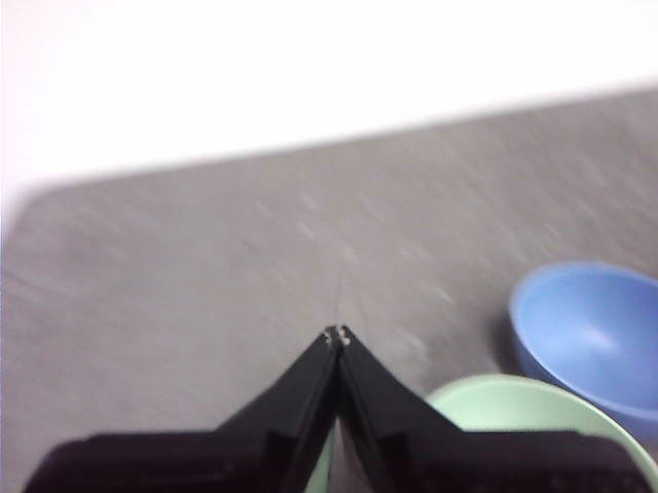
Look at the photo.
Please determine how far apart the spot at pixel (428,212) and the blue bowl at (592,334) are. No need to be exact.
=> 0.27 m.
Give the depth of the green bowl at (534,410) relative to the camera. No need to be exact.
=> 0.33 m.
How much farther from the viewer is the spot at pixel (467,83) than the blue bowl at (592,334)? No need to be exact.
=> 0.42 m.
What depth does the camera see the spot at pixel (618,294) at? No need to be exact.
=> 0.41 m.
